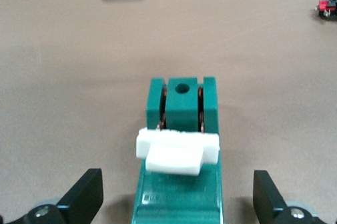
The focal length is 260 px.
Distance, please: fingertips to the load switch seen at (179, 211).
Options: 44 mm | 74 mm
44 mm
